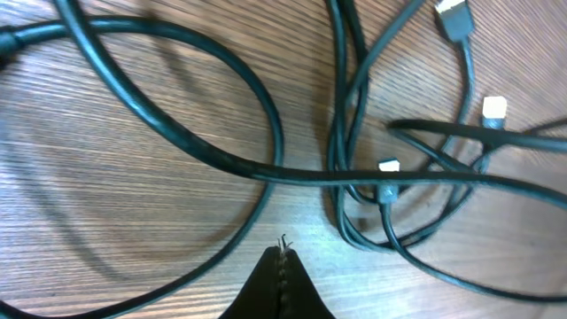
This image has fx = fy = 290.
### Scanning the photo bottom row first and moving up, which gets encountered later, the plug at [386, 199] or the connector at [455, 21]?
the connector

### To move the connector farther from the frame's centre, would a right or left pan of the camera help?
left

